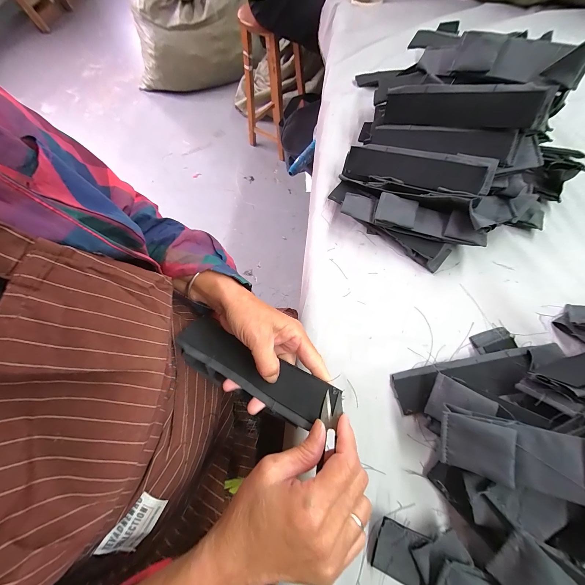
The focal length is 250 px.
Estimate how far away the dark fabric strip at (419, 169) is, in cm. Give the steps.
Opposite edges: (345, 160), (493, 177)
Actual size ≈ 21.5 cm
Apparent size = sqrt((493 - 345)^2 + (177 - 160)^2) = 149 px
Distance = focal length * actual size / apparent size = 250 * 21.5 / 149 = 36.1 cm
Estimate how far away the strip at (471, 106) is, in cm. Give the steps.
Opposite edges: (385, 106), (550, 106)
Actual size ≈ 22.7 cm
Apparent size = 550 - 385 = 165 px
Distance = focal length * actual size / apparent size = 250 * 22.7 / 165 = 34.4 cm
